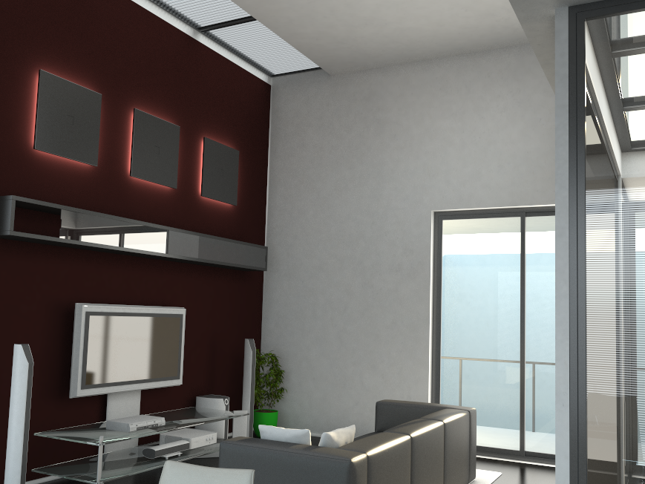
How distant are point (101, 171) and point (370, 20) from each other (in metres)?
3.11

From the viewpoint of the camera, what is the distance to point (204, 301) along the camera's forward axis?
7.43 metres

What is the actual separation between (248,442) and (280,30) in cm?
470

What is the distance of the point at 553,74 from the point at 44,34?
4.28 metres

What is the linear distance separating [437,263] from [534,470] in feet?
7.96

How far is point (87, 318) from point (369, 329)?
132 inches

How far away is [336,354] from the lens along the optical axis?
7937 millimetres

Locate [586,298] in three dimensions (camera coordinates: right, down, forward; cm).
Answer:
(100, 21, 249)

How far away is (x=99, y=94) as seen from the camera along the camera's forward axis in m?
6.06

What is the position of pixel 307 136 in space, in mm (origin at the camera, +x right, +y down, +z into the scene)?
(-191, -1346, 8478)

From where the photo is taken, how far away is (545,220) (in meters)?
7.12

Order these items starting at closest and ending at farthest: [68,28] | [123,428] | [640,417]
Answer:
[640,417] → [123,428] → [68,28]

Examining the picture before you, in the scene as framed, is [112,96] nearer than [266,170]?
Yes

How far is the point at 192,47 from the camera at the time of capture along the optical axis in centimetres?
738

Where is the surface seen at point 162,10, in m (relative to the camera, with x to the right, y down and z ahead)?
(-1.68, -2.43, 6.95)

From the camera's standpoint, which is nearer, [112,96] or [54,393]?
[54,393]

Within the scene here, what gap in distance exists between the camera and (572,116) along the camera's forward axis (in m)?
2.59

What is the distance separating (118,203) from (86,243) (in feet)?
2.79

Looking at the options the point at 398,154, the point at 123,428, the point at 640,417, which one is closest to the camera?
the point at 640,417

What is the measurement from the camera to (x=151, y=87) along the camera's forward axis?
6.76m

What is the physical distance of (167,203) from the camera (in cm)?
692

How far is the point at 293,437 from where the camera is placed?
13.3 ft

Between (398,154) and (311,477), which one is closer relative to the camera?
(311,477)
